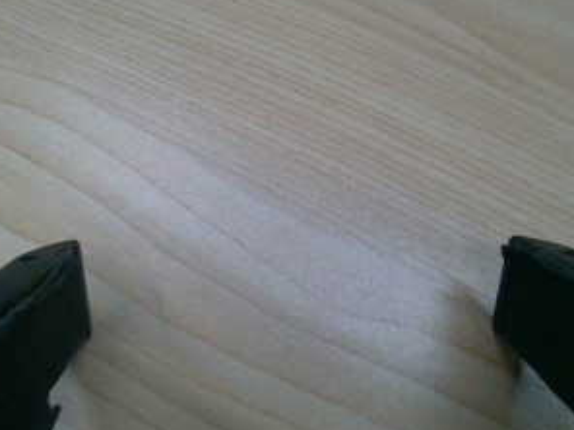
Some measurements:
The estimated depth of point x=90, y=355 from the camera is 94 mm.
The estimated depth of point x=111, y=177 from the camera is 115 mm.
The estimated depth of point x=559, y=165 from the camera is 129 mm.
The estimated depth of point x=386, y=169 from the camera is 124 mm.
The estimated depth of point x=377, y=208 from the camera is 118 mm.
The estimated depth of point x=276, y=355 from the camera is 99 mm.
